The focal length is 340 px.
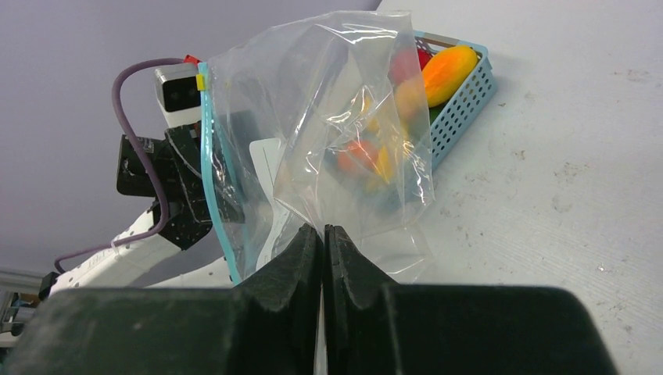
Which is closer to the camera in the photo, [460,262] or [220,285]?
[460,262]

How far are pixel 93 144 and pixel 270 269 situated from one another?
726 mm

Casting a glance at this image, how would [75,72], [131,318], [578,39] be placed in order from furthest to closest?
[75,72]
[578,39]
[131,318]

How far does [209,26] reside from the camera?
693 millimetres

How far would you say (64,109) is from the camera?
2.000ft

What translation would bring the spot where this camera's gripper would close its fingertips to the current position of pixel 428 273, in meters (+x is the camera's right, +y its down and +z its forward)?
(0.153, 0.112, 0.359)

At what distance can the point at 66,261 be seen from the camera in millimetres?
666

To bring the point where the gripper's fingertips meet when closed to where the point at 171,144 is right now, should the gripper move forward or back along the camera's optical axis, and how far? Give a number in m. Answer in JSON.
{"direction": "forward", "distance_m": 0.181}

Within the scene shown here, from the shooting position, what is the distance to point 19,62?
557 millimetres

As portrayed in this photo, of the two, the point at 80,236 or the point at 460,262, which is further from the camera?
the point at 80,236

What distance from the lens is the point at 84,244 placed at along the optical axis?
2.341 ft

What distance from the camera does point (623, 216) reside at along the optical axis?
38.0 centimetres

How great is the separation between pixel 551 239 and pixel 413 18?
56.4cm

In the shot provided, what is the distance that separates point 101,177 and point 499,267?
2.428 feet

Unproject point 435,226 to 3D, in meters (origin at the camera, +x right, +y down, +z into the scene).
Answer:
(0.166, 0.061, 0.531)

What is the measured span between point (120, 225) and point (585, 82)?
2.910 feet

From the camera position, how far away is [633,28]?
447 millimetres

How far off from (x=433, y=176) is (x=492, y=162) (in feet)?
0.314

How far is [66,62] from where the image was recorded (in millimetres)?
588

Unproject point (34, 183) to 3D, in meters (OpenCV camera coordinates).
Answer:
(-0.550, -0.007, 0.626)

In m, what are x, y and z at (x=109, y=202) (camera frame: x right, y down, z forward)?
(-0.463, 0.033, 0.711)

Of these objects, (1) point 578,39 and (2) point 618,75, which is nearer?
(2) point 618,75

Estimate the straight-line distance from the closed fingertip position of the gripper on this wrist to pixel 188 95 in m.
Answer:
0.268

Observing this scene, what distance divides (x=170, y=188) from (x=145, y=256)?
11.6 centimetres

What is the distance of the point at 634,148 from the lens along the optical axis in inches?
15.64

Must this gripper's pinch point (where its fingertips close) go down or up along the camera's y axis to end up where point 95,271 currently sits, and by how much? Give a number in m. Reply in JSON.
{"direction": "down", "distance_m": 0.096}

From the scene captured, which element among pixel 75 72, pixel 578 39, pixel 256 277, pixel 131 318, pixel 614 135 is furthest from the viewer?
pixel 75 72
